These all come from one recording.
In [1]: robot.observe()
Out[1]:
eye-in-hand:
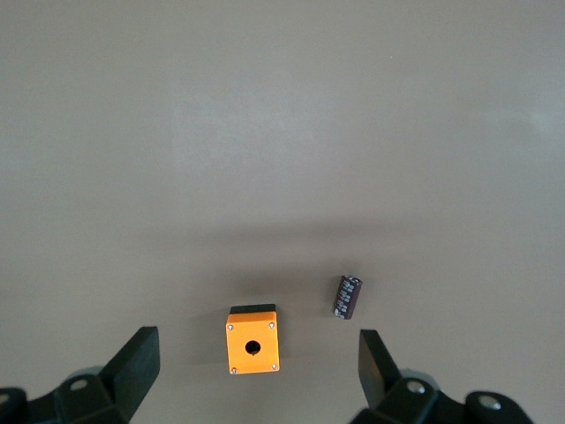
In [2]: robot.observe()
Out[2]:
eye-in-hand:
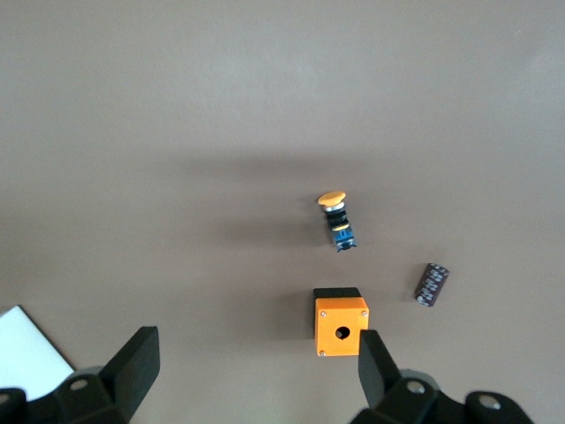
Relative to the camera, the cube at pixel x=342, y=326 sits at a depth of 497 millimetres.
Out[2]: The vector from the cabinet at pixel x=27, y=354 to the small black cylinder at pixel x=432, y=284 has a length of 611 millimetres.
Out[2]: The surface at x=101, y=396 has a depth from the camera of 104 millimetres.
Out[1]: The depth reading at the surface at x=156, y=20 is 479 millimetres.
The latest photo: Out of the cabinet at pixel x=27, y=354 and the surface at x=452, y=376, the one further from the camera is the surface at x=452, y=376.
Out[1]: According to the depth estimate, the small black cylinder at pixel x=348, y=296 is 514 millimetres from the camera.
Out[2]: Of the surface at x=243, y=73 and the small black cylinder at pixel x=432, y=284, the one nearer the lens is the surface at x=243, y=73.
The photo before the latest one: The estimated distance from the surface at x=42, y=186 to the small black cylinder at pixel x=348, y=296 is 484 millimetres.
